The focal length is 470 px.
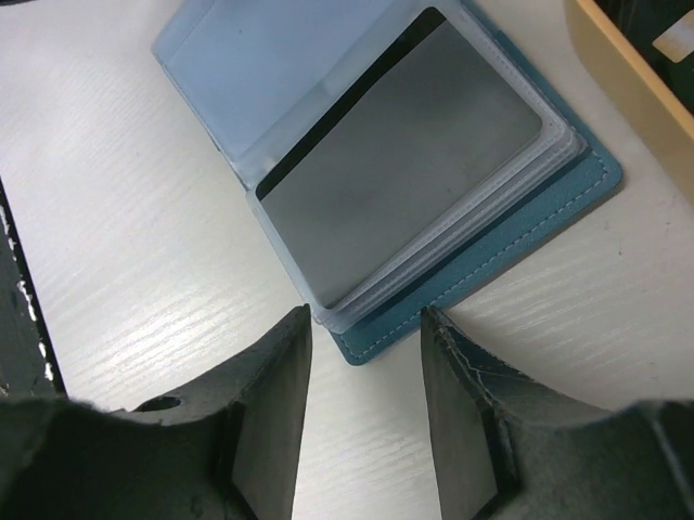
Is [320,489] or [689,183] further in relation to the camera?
[320,489]

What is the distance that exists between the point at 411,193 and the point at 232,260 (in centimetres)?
8.5

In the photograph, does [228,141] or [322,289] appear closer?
[322,289]

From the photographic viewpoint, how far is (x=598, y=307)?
0.423 ft

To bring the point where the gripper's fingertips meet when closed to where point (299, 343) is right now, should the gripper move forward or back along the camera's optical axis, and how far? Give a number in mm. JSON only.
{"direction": "back", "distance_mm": 31}

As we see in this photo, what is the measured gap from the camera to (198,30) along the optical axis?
189 mm

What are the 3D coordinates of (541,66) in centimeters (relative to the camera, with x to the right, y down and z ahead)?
(5.8, -5.8, 13.6)

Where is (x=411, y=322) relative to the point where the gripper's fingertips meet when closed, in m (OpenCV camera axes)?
(0.015, 0.003, 0.001)

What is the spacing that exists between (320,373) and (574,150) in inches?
4.36

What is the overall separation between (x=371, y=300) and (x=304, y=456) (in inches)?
2.75

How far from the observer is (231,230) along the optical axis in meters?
0.191

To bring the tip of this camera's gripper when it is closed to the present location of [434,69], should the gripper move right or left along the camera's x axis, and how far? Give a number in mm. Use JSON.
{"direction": "right", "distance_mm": 20}

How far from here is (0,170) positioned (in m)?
0.268

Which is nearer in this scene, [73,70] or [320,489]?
[320,489]

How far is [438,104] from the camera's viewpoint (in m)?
0.136

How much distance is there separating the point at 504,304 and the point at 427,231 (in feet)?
0.110

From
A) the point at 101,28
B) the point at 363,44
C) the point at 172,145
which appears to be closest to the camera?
the point at 363,44

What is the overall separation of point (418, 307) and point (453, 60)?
0.246ft

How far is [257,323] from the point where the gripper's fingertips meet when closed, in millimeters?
54

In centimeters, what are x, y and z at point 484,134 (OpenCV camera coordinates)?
(3.9, -3.5, 12.9)

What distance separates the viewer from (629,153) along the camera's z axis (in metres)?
0.125

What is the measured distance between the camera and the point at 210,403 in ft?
0.247

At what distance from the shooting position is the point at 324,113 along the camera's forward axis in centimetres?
15.6

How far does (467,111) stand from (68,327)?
8.53 inches

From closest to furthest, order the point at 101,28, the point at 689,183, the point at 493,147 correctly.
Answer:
the point at 689,183 < the point at 493,147 < the point at 101,28

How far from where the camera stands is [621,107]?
11.6 centimetres

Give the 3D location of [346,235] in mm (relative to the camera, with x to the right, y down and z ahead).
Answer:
(0, -8, 149)
